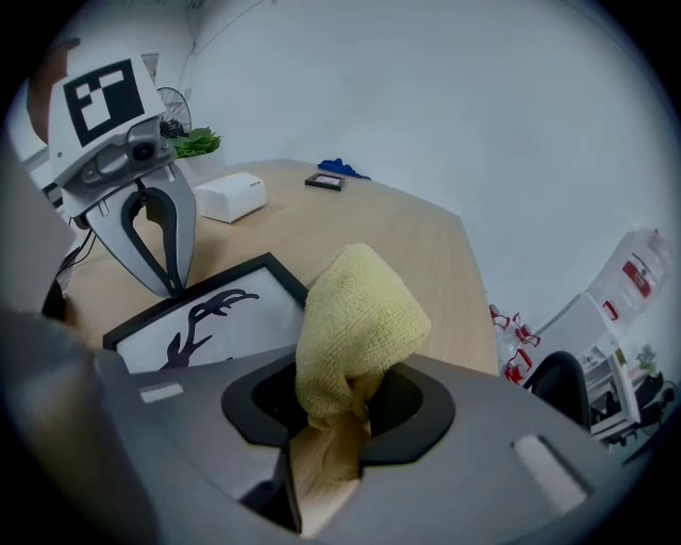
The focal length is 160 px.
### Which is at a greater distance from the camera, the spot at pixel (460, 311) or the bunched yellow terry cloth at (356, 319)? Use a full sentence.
When the spot at pixel (460, 311) and the bunched yellow terry cloth at (356, 319) are compared by camera distance, the farther is the spot at pixel (460, 311).

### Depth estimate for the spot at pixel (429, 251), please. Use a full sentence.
Looking through the camera, the spot at pixel (429, 251) is about 0.274 m away.

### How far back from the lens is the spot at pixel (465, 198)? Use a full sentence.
The spot at pixel (465, 198) appears at a camera distance of 0.542 m.

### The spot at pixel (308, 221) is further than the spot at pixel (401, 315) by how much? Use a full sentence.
The depth of the spot at pixel (308, 221) exceeds that of the spot at pixel (401, 315) by 0.203 m.

